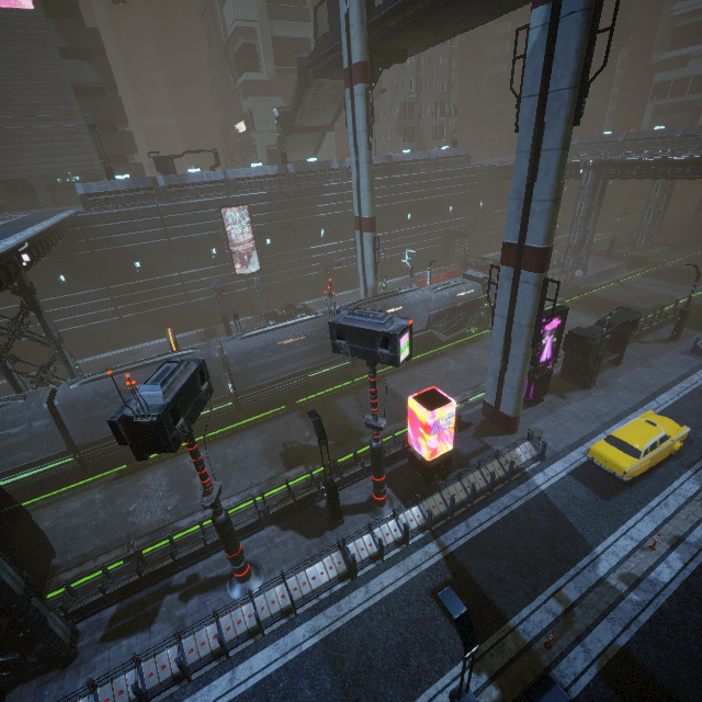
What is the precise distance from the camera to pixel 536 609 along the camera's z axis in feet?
39.7

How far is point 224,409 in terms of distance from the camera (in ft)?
70.6

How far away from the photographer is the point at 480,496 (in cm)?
1614

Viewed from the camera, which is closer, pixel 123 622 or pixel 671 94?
pixel 123 622

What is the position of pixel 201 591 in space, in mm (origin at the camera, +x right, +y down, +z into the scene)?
(-5762, 9266, 13508)

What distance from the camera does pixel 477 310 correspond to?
95.4 feet

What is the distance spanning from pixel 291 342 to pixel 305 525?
39.7 ft

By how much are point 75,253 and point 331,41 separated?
2591 cm

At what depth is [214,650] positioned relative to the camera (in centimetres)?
1157

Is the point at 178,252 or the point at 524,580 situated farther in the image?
the point at 178,252

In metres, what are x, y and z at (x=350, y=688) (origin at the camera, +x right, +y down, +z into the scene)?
(-0.02, 10.28, 10.70)

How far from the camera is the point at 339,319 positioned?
12.1 meters

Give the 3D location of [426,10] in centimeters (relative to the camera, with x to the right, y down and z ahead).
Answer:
(384, -1742, 1795)

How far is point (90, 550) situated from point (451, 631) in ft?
53.9

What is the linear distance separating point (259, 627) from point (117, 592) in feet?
19.4

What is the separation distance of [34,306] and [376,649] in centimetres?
2224

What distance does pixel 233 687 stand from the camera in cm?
1095

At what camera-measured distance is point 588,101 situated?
65.4 metres

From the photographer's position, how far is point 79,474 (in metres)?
19.0

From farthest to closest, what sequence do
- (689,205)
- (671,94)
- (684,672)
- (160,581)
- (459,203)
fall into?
1. (689,205)
2. (671,94)
3. (459,203)
4. (160,581)
5. (684,672)

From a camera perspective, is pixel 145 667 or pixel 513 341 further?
pixel 513 341

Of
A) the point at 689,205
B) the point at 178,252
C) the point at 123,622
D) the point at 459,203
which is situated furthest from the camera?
the point at 689,205

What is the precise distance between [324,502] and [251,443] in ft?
24.9
